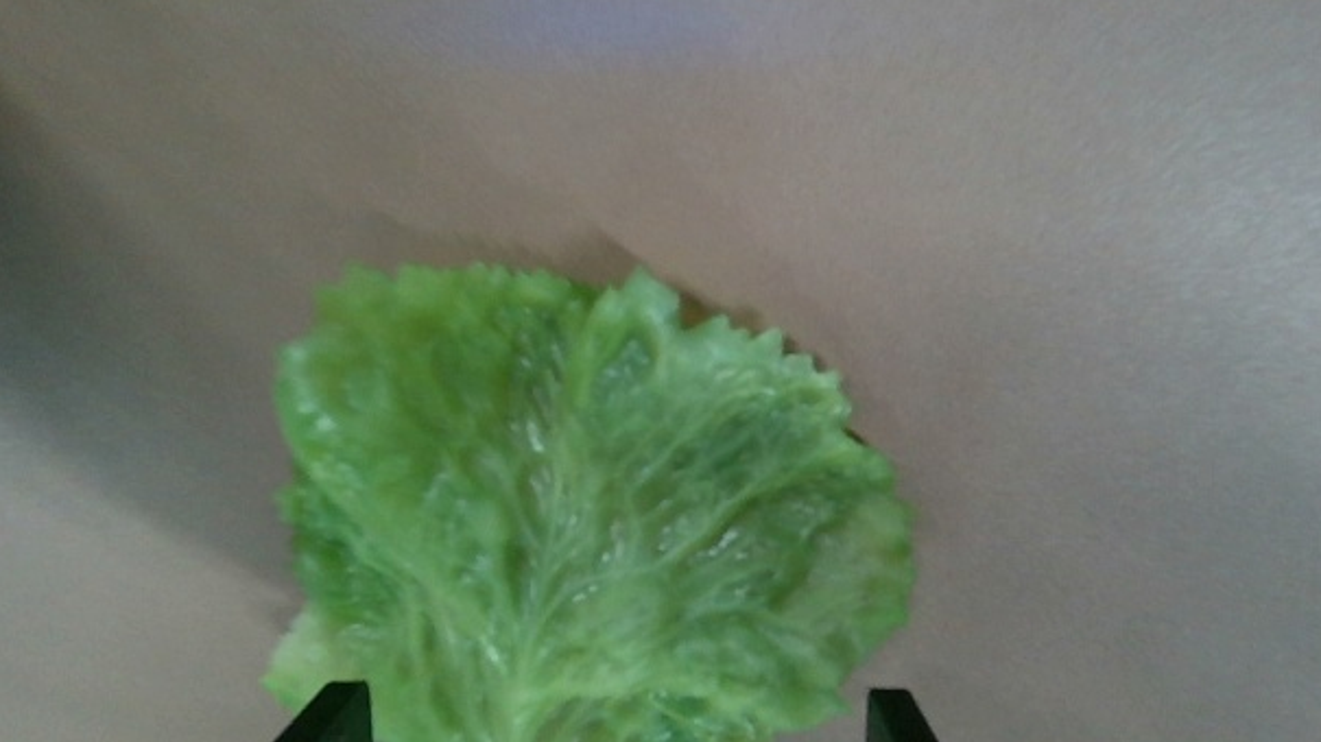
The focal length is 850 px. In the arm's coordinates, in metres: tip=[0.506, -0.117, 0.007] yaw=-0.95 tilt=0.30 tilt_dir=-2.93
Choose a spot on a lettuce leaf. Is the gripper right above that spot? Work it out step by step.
Lettuce leaf: at (601, 542)
Going straight down, the gripper lands at: (626, 706)
Error right in the picture ≈ -0.001 m
Error up in the picture ≈ 0.041 m
Picture right, in the arm's axes = (cos(yaw), sin(yaw)) = (cos(-0.95), sin(-0.95)) = (0.582, -0.813)
Picture up, in the arm's axes = (-sin(yaw), cos(yaw)) = (0.813, 0.582)
Move = error right * picture right + error up * picture up = -0.001 * (0.582, -0.813) + 0.041 * (0.813, 0.582) = (0.033, 0.025) m
Goal = tip + move = (0.506, -0.117) + (0.033, 0.025) = (0.539, -0.092) m
Length of the move = sqrt(0.033^2 + 0.025^2) = 0.041 m
Lined up (within 0.02 m)? 0.041 >= 0.02, so no
